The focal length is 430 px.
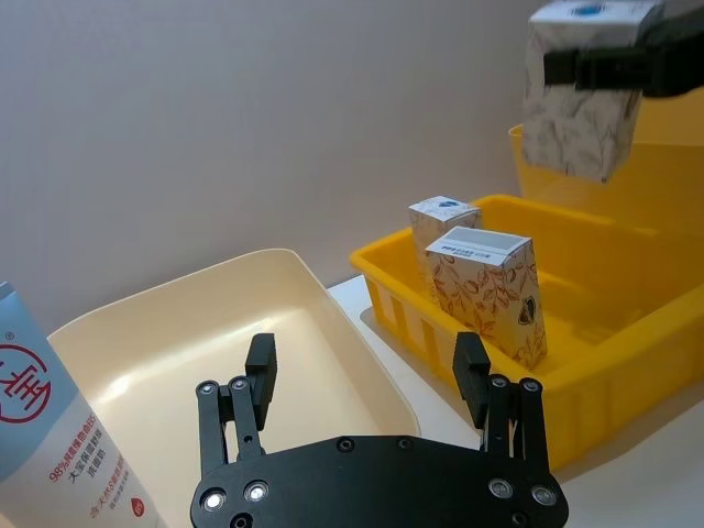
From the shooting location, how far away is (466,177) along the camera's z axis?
21.40 inches

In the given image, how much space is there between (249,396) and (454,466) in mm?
75

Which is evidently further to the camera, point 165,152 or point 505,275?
point 165,152

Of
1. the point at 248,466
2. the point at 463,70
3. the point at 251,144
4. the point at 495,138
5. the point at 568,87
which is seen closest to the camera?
the point at 248,466

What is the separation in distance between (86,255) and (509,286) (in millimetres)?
381

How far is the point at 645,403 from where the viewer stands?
25.1 centimetres

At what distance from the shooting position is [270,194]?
45.8cm

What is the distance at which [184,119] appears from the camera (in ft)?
1.328

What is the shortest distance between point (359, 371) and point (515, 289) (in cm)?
12.4

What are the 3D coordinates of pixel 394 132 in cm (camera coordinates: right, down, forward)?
(4.9, -15.0, 48.7)

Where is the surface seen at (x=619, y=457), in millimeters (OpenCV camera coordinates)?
(150, 107, 240)

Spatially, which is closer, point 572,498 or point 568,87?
point 572,498

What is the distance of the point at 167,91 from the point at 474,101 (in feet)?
1.113

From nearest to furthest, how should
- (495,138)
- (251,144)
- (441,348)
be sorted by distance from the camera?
(441,348)
(251,144)
(495,138)

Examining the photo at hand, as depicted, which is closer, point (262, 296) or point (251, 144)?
point (251, 144)

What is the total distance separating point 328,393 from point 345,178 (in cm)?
24.2

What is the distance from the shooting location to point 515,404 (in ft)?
0.505

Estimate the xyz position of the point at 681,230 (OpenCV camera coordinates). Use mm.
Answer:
(264, -28, 342)

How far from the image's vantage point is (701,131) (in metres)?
0.478

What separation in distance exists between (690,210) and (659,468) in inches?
8.01

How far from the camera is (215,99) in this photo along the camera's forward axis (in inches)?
16.09

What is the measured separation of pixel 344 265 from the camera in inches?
20.43

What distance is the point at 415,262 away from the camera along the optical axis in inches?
16.72
